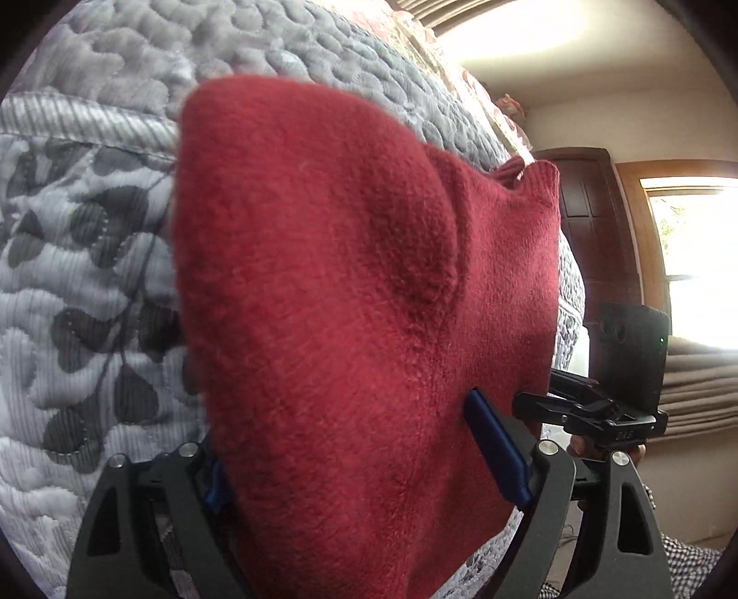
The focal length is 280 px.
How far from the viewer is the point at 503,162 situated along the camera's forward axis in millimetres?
219

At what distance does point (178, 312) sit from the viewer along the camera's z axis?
8.0cm

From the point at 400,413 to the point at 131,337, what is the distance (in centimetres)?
9.2

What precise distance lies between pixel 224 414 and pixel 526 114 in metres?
2.28

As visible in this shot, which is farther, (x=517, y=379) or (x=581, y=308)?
(x=581, y=308)

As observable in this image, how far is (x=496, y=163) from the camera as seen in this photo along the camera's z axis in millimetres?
207

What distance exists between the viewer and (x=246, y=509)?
0.210ft

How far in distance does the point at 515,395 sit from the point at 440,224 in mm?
111

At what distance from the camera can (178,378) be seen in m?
0.08

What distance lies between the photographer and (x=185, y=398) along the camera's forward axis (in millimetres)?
81

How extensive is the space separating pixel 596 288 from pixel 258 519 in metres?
1.60

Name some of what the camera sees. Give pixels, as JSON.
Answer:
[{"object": "red sweater", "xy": [332, 286]}]

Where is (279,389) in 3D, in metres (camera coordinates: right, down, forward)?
(-0.021, 0.018, 0.063)

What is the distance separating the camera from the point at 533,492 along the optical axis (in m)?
0.06

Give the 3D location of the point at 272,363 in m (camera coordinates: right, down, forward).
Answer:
(-0.022, 0.011, 0.063)

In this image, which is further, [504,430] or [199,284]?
[504,430]

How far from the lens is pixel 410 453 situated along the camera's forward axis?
0.09 meters

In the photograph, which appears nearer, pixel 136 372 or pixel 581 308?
pixel 136 372
